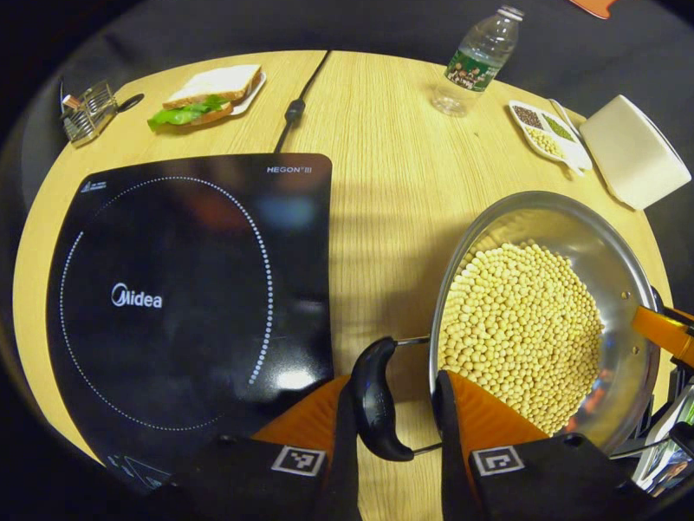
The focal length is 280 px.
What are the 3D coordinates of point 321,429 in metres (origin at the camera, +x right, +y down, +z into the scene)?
(-0.013, 0.073, 0.088)

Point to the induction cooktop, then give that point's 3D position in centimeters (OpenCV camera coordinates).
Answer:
[190, 293], at (-10.4, 2.4, 16.1)

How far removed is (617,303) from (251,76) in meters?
0.540

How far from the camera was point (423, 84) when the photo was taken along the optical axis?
359 millimetres

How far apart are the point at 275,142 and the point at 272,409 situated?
11.08 inches

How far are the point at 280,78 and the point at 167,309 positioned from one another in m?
0.392

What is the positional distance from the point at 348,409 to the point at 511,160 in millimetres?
372

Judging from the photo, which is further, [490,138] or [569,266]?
[490,138]

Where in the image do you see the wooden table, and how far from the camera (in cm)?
(398, 161), 27.7 cm

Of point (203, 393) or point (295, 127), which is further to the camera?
point (295, 127)

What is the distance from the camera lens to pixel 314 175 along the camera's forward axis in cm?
20.6

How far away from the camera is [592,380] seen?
6.38 inches

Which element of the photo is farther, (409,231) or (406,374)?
(409,231)

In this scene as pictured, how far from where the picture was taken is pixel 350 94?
325mm

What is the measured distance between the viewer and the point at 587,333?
18.4 cm

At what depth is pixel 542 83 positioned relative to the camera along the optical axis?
1.308 ft

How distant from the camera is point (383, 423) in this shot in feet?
0.341

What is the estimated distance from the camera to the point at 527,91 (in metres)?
0.437

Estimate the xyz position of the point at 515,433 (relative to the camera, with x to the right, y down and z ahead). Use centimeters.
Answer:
(5.6, 7.2, 6.7)
